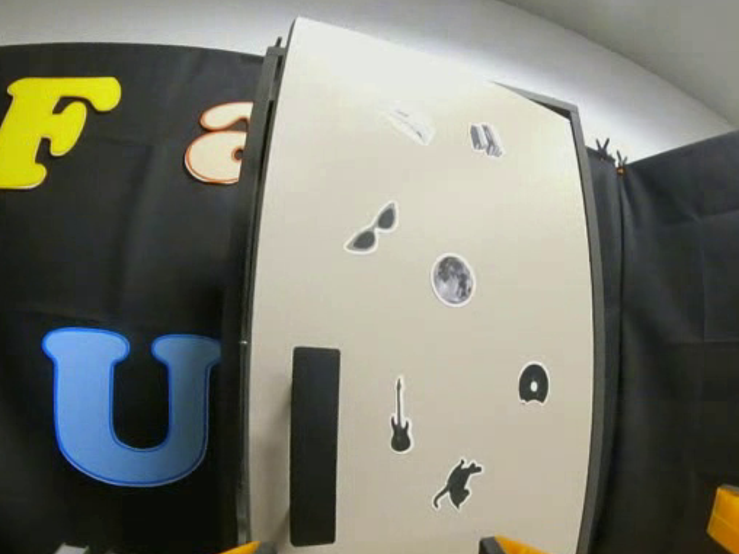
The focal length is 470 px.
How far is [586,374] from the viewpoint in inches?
17.61

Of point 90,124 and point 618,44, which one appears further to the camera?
point 618,44

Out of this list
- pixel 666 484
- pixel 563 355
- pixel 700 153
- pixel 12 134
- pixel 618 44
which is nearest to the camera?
pixel 563 355

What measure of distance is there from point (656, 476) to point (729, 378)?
33.2 centimetres

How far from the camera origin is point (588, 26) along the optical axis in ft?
4.34

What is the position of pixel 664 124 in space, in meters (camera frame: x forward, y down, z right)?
(1.366, -0.663, 1.052)

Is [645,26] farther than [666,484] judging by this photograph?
Yes

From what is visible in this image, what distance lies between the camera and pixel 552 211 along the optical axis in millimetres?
474

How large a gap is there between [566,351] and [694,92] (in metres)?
1.87

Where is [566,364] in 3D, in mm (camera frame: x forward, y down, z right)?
(439, 98, 203)

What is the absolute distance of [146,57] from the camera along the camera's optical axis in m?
0.85

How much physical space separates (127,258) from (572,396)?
74.7 centimetres

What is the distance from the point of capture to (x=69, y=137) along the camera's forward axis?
29.37 inches

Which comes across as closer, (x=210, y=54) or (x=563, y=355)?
(x=563, y=355)

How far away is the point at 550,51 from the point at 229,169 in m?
1.13

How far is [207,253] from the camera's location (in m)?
0.82

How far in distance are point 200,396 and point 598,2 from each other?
175.3 centimetres

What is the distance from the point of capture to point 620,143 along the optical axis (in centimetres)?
125.9

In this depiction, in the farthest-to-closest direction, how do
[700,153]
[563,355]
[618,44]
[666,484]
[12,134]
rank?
[618,44], [700,153], [666,484], [12,134], [563,355]

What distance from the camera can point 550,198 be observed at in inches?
18.80

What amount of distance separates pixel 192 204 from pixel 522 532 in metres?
0.80

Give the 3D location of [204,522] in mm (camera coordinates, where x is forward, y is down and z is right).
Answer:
(686, 490, -301)

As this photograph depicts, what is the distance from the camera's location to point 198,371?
0.76 m
